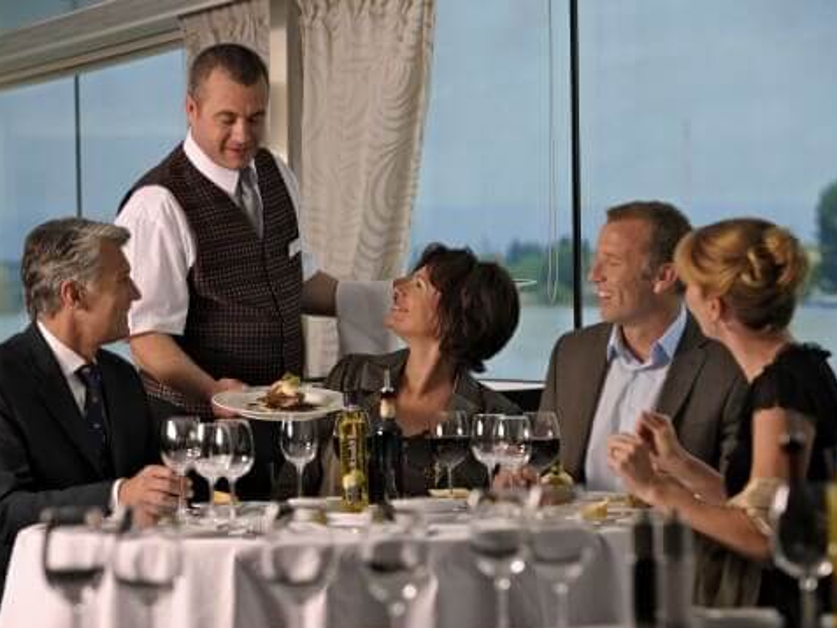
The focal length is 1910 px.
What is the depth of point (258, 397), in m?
4.910
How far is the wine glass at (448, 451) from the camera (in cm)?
442.6
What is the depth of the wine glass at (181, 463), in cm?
409.8
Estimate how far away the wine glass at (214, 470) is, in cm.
410.5
